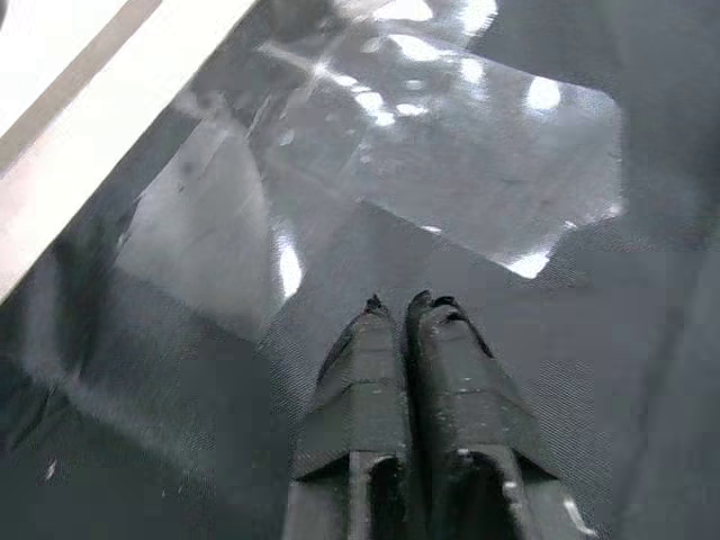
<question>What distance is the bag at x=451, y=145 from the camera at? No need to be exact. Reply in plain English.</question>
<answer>The camera depth at the bag at x=451, y=145 is 137 millimeters.</answer>
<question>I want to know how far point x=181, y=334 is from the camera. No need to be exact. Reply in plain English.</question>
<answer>The camera is separated from point x=181, y=334 by 114 millimeters.</answer>
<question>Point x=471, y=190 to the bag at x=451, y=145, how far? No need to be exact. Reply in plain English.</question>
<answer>Measured point to point, point x=471, y=190 and the bag at x=451, y=145 are 16 millimeters apart.</answer>
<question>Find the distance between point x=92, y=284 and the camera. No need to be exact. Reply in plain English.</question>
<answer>Point x=92, y=284 is at a depth of 115 millimeters.</answer>
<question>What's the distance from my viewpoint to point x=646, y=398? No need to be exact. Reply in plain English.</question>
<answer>From the viewpoint of this photo, point x=646, y=398 is 110 millimeters away.</answer>
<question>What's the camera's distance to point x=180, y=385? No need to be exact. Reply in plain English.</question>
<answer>The camera sees point x=180, y=385 at a depth of 109 millimeters.</answer>
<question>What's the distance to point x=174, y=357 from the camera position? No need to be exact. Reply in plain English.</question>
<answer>The image puts point x=174, y=357 at a depth of 112 millimeters.</answer>
